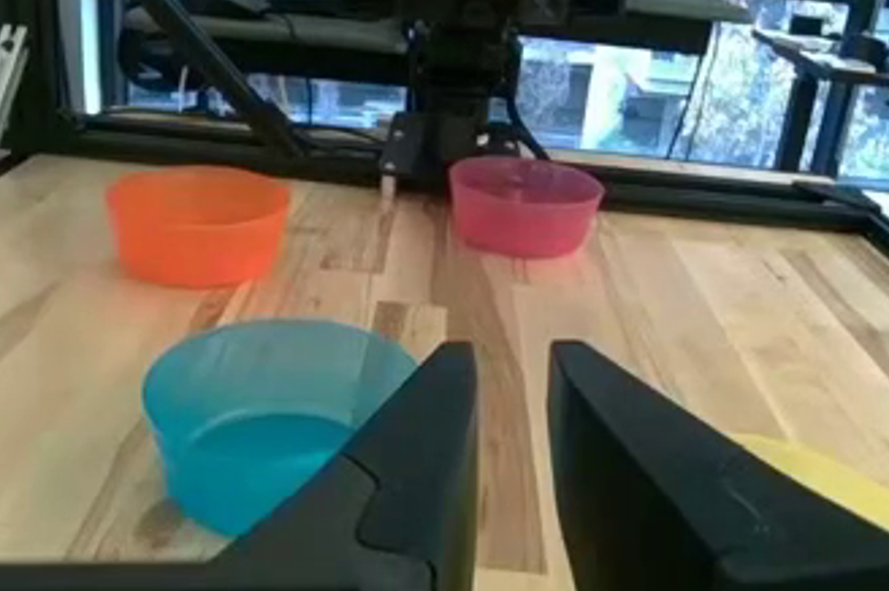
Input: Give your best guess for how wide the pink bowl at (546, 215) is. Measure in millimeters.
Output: About 107 millimeters.
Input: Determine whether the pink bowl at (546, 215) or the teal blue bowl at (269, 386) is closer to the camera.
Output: The teal blue bowl.
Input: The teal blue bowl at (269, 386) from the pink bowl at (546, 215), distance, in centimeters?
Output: About 29.0 centimeters.
